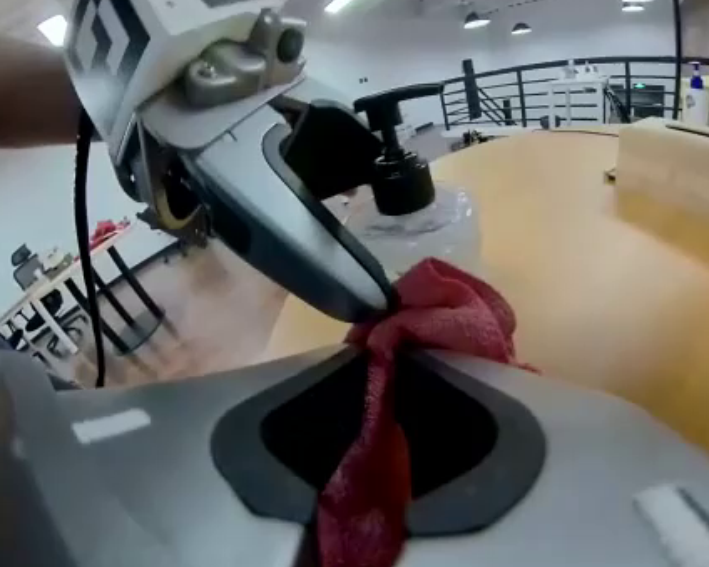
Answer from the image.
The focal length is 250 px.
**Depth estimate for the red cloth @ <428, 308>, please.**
11.1 cm from the camera.

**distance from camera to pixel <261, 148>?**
Looks like 8.0 cm.

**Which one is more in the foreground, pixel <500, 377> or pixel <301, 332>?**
It's pixel <500, 377>.

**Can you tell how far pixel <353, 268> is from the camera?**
It's roughly 9.0 cm from the lens.

